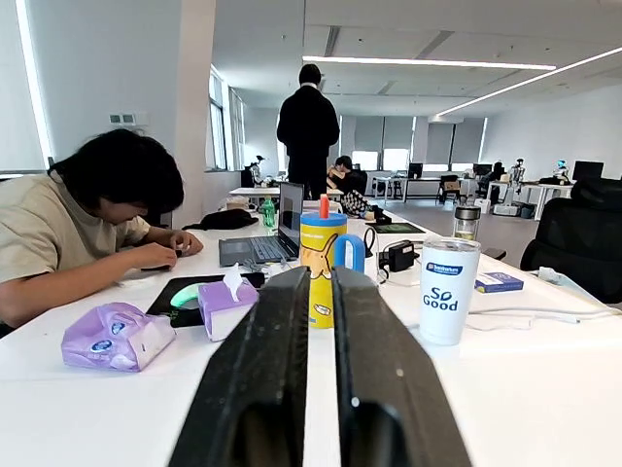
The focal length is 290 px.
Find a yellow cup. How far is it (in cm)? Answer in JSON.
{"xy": [320, 248], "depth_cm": 50.2}
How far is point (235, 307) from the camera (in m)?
0.501
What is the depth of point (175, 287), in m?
0.710
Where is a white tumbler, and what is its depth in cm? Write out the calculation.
Pixel: (449, 292)
Endpoints: (435, 344), (454, 238)
Size in pixels = sqrt((454 - 435)^2 + (344 - 238)^2) = 108 px
Real size: about 18.1 cm
Depth = focal length * real size / size in pixels = 290 * 18.1 / 108 = 48.6 cm
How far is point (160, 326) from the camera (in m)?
0.473
